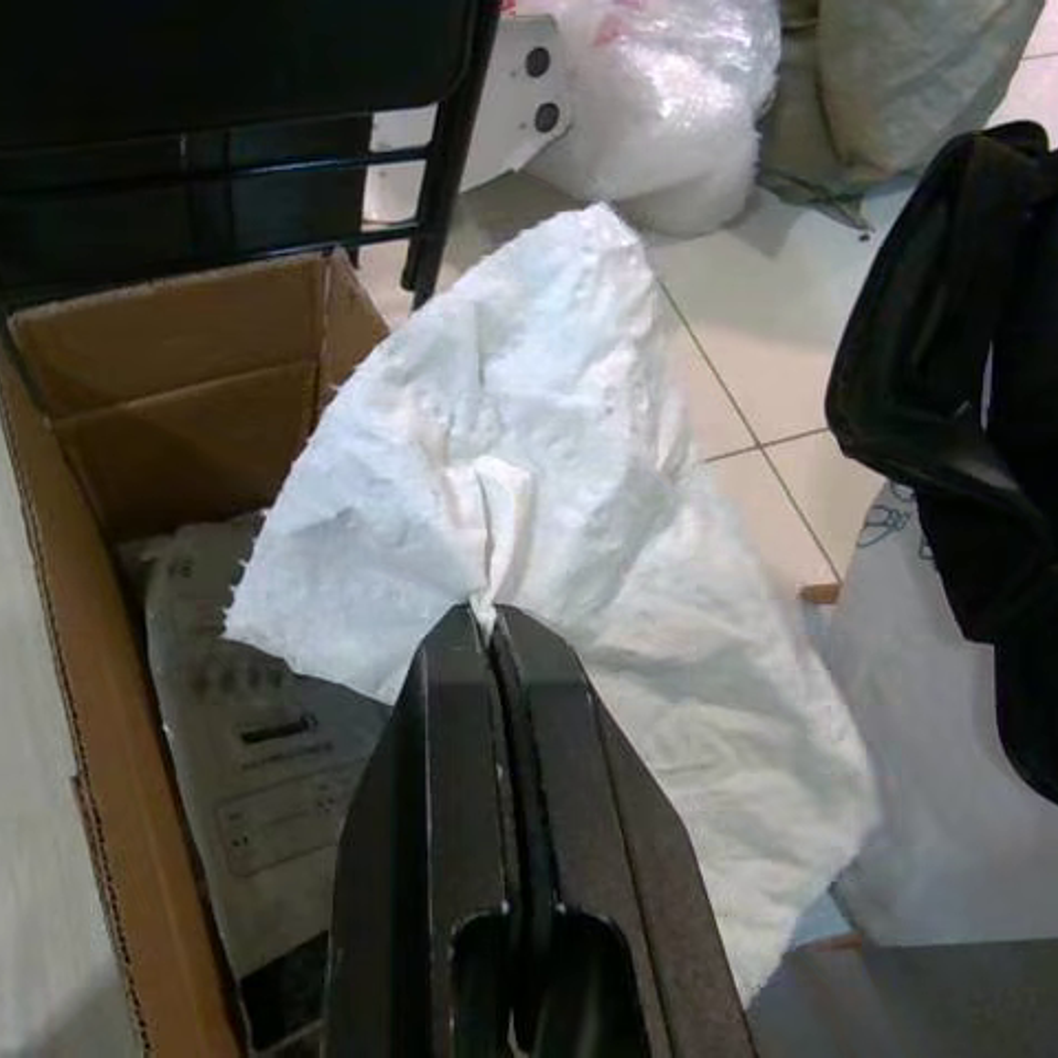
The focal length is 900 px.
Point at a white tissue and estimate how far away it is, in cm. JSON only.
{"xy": [503, 457], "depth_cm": 12.7}
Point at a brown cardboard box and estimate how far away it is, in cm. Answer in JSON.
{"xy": [184, 386], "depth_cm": 53.0}
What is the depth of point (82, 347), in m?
0.474
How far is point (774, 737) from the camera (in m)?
0.127
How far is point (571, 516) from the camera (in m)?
0.121
